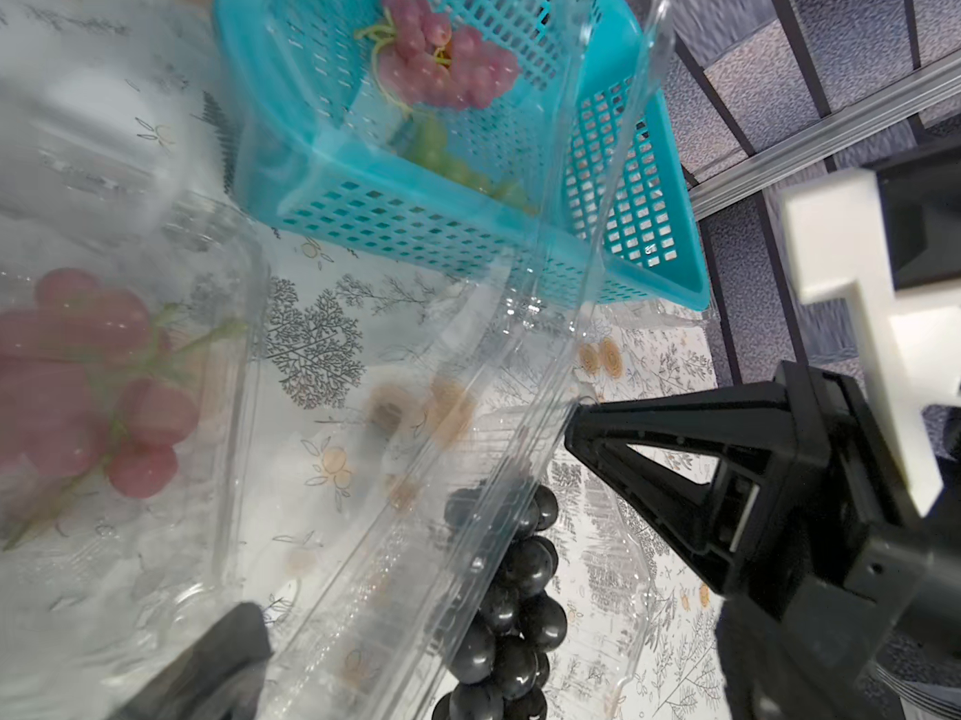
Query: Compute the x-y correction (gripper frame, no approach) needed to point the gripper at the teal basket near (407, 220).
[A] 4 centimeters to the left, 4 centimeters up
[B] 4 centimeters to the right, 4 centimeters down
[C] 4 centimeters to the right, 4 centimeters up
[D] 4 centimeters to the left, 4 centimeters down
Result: [A]
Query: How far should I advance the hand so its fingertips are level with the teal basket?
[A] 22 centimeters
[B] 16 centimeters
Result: [B]
